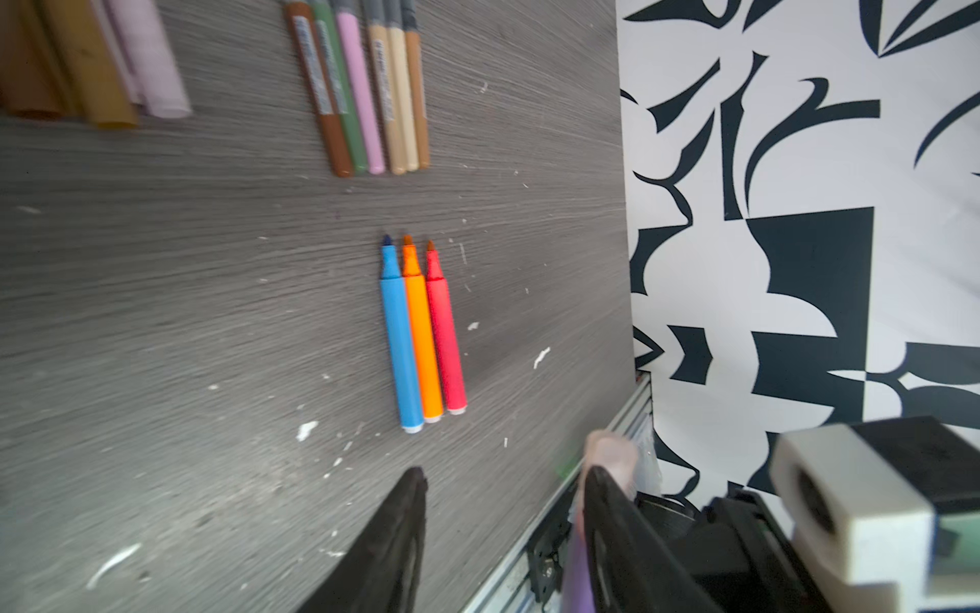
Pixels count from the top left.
How far left/right must the TCP travel to sit in line with the beige pen located at (389, 113)? A rough figure will do.
Answer:
Left by 68 mm.
How much do I need to move up or down, in my own frame, to center the gripper on the beige pen located at (389, 113)? A rough figure will do.
Answer:
Up by 86 mm.
How far is the beige pen located at (389, 113) from where the picture was taken? A rough figure will do.
Answer:
Approximately 215 mm.
